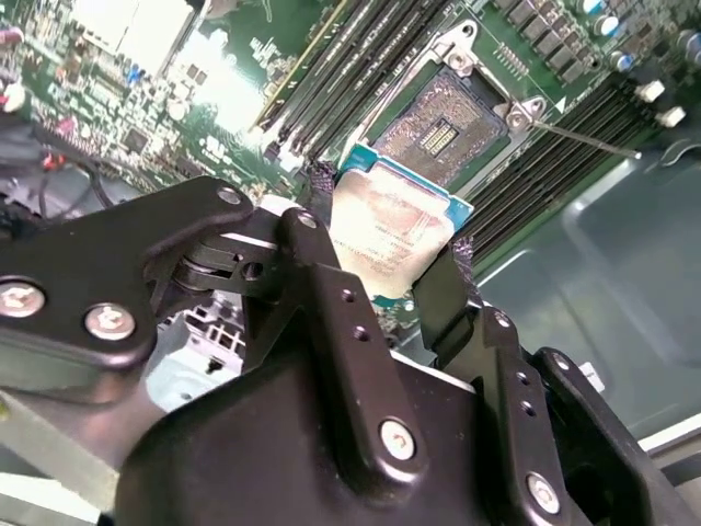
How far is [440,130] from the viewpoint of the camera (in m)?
0.239

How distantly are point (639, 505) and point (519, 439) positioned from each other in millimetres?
27

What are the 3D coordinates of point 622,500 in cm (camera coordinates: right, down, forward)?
(5.2, 4.5, 8.1)

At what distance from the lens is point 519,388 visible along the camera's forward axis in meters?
0.089

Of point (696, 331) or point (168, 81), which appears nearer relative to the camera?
point (696, 331)

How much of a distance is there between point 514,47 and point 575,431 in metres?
0.192

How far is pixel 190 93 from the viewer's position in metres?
0.234

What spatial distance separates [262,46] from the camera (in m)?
0.220

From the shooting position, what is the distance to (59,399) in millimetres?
59

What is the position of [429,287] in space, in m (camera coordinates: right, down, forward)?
(0.028, 0.009, 0.150)

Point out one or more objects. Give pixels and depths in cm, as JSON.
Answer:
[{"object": "cpu", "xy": [397, 232], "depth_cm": 14.5}, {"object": "thin locking lever", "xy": [581, 138], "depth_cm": 23.9}]

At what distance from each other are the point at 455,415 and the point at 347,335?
0.089 feet

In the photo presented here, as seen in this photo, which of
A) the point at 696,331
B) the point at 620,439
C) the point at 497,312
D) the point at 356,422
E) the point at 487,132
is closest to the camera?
the point at 356,422

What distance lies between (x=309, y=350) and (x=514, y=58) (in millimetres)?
205

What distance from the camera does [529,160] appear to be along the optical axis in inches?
9.78

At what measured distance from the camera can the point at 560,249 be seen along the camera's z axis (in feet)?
0.832

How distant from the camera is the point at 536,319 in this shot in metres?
0.238

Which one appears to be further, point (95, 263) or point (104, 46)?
point (104, 46)
